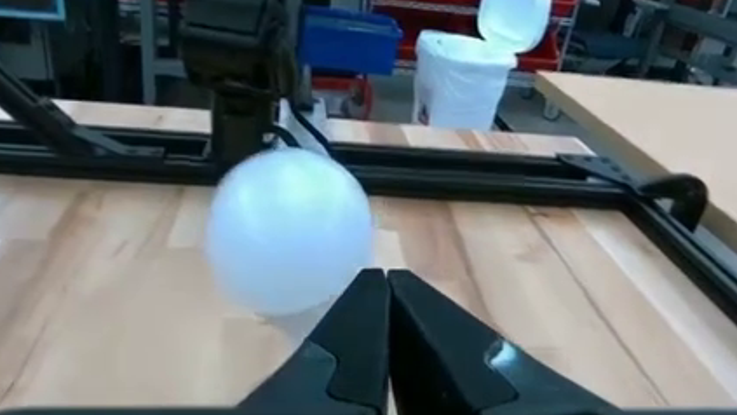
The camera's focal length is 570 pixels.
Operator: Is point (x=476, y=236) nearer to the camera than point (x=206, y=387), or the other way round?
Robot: Point (x=206, y=387) is nearer the lens.
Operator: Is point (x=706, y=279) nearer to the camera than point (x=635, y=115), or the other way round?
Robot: Point (x=706, y=279) is nearer the lens.
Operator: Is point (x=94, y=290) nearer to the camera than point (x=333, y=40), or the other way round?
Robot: Point (x=94, y=290) is nearer the lens.
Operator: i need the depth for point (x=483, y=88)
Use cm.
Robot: The depth is 209.1 cm.
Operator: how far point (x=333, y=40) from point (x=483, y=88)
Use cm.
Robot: approx 64.9 cm
